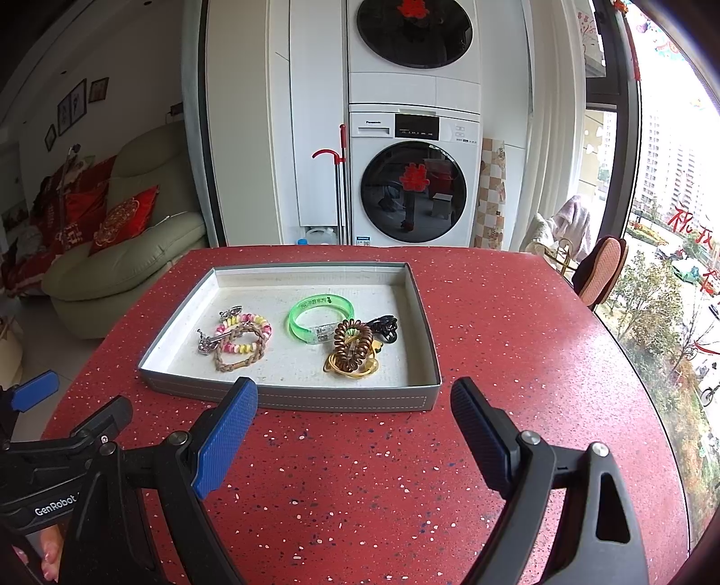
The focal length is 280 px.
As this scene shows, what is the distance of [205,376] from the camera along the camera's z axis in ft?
0.83

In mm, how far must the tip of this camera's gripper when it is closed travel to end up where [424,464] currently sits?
114

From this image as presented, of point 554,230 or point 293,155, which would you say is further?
point 293,155

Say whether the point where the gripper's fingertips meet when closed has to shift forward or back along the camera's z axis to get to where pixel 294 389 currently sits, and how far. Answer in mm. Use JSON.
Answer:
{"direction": "forward", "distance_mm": 77}

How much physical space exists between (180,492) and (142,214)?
1.49m

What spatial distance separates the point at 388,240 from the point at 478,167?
1.904 feet

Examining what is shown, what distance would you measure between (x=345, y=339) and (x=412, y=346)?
0.07m

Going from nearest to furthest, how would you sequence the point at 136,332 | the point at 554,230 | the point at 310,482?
the point at 310,482 → the point at 136,332 → the point at 554,230

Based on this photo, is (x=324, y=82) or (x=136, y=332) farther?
(x=324, y=82)

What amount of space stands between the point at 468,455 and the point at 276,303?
28.6cm

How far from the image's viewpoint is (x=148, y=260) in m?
0.76

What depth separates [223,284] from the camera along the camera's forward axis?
39.3 centimetres

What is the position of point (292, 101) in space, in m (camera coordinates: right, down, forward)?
(-0.269, -0.928, 0.971)

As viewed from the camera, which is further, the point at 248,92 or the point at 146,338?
the point at 248,92

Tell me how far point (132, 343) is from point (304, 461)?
0.999 ft

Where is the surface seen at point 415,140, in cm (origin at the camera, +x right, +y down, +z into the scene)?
(27.3, -72.2, 102.3)

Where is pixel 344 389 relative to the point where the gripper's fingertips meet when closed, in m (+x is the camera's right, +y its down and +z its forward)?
(-0.007, 0.025, 0.074)

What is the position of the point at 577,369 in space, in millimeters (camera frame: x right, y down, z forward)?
(264, 73, 240)

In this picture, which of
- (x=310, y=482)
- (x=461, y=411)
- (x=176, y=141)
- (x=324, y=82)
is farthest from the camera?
(x=176, y=141)

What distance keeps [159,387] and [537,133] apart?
1.40m

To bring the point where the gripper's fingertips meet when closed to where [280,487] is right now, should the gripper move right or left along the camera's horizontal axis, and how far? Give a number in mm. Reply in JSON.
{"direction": "left", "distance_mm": 55}

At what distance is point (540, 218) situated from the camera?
759 millimetres

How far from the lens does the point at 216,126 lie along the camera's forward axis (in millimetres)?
788

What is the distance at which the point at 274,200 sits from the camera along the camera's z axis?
0.97 m

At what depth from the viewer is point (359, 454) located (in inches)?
7.64

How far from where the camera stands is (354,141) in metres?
1.05

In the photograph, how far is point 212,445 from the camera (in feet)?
0.22
